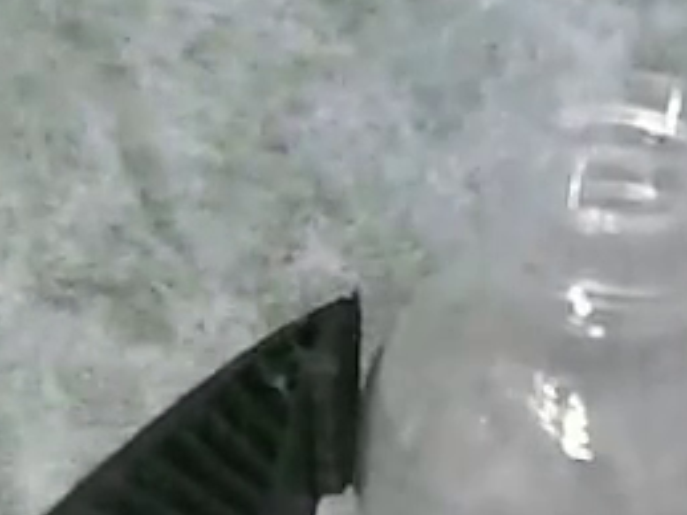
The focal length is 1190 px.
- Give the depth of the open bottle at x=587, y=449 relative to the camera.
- about 4.6 inches
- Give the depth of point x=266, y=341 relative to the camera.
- about 5.0 inches
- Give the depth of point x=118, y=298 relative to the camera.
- about 5.2 inches
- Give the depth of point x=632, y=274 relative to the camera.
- about 4.5 inches
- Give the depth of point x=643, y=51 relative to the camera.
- about 4.4 inches
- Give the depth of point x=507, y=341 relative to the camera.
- about 4.6 inches
